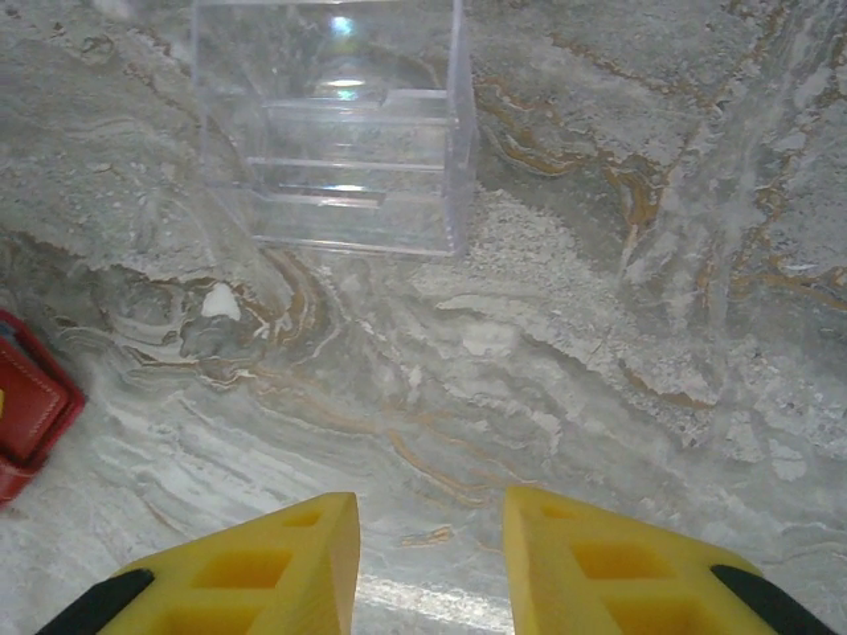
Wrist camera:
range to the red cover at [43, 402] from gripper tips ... 0.253m
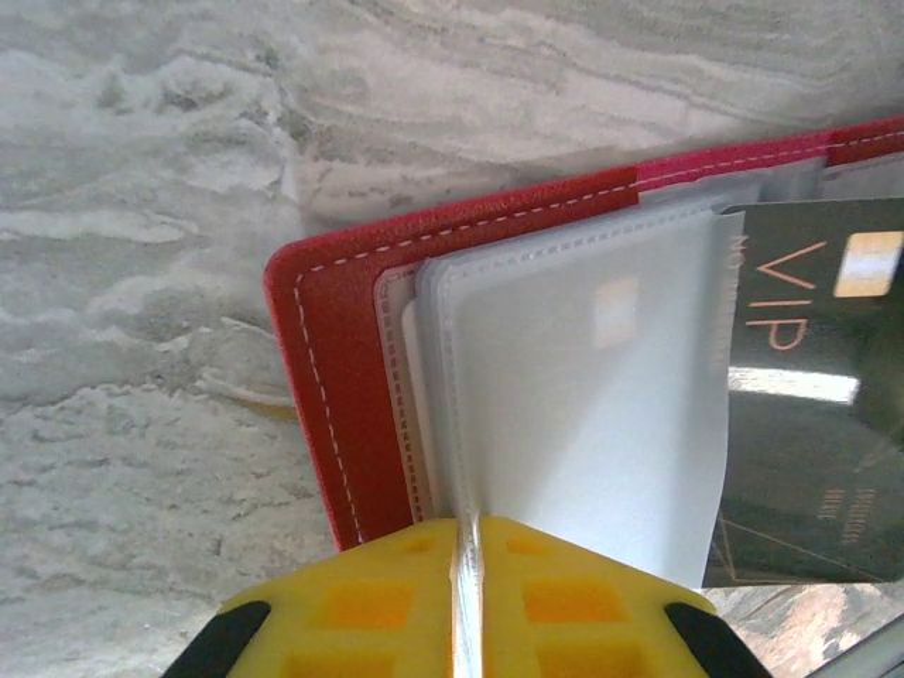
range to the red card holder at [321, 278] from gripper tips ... 0.052m
